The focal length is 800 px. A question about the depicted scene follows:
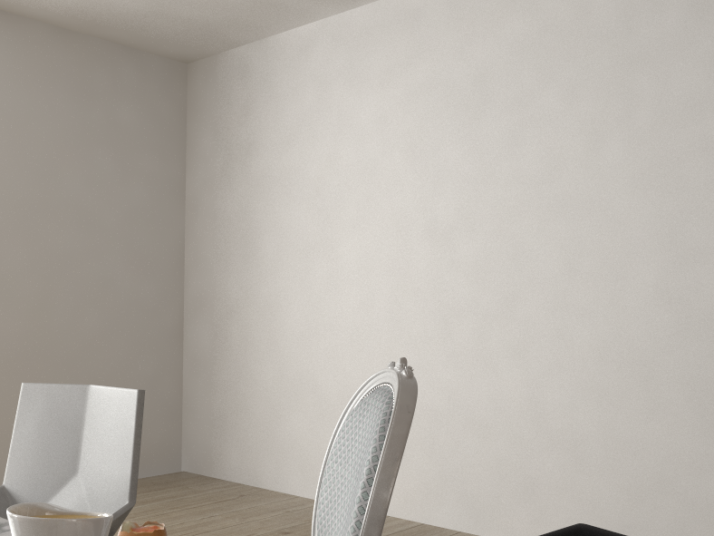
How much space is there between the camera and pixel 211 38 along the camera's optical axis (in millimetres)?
4352

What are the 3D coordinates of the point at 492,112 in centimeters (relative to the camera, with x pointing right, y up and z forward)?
(56, 64, 333)

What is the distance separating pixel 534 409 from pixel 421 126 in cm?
133

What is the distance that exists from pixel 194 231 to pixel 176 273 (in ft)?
0.86

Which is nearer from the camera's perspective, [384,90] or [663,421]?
[663,421]

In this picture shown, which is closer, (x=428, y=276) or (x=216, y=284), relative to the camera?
(x=428, y=276)

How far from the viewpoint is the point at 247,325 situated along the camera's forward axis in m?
4.31

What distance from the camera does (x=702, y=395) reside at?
269 centimetres

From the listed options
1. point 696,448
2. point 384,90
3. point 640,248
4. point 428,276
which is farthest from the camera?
point 384,90

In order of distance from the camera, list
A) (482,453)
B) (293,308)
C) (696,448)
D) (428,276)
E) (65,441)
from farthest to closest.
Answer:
1. (293,308)
2. (428,276)
3. (482,453)
4. (696,448)
5. (65,441)

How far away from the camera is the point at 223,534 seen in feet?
10.8

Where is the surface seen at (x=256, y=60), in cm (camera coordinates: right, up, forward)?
(-54, 111, 437)

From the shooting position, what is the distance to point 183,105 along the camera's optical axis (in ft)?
15.6

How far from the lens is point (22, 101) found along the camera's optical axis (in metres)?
4.06

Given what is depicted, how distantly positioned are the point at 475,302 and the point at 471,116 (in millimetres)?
784

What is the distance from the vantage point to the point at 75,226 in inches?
167

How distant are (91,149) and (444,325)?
2.17 m

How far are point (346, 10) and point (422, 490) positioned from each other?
228 cm

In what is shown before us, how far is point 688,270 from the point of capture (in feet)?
9.01

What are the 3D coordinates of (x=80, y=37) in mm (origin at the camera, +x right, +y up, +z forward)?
(-1449, 1205, 4296)

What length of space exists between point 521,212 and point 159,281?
227cm

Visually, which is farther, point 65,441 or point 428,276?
point 428,276

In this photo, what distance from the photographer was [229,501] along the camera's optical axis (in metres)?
3.89
